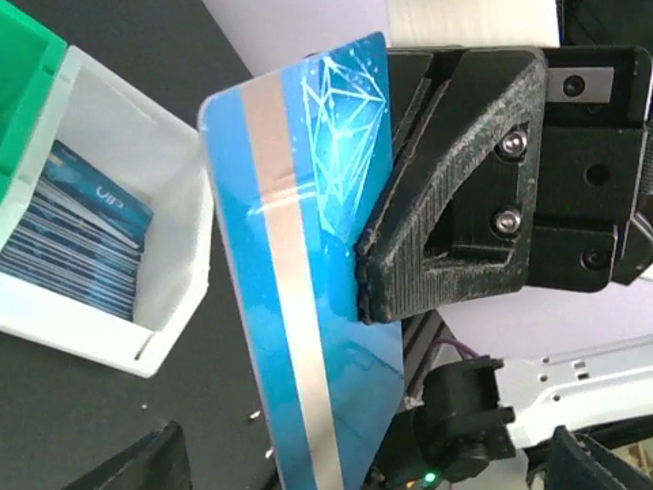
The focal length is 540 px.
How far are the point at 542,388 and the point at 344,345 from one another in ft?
1.182

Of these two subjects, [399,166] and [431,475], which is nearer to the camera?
[399,166]

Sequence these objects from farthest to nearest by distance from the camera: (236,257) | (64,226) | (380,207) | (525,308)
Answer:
(525,308) > (64,226) > (380,207) > (236,257)

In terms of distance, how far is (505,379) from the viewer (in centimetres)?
42.1

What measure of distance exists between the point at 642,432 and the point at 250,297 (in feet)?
2.229

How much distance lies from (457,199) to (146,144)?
1.093 ft

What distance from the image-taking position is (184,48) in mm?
615

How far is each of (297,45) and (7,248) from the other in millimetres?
519

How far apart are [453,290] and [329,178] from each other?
1.95 inches

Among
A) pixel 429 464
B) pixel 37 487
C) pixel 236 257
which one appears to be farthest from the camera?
pixel 429 464

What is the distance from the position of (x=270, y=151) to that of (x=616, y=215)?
119 millimetres

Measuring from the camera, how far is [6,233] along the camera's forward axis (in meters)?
0.278

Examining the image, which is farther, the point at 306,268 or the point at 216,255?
the point at 216,255

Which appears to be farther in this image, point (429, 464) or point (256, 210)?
point (429, 464)

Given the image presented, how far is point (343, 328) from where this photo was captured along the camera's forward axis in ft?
0.302

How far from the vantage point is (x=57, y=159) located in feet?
1.284

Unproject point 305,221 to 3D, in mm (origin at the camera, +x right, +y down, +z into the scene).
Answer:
(-3, -3, 77)

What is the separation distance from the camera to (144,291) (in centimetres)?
38.0

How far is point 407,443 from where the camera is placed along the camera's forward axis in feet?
1.462

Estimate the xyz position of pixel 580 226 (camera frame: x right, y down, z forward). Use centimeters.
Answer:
(7.2, -0.5, 14.8)

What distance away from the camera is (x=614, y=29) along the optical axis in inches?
7.43

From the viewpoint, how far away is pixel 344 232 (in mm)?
89

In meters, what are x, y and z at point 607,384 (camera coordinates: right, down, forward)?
(0.211, 0.104, 0.381)
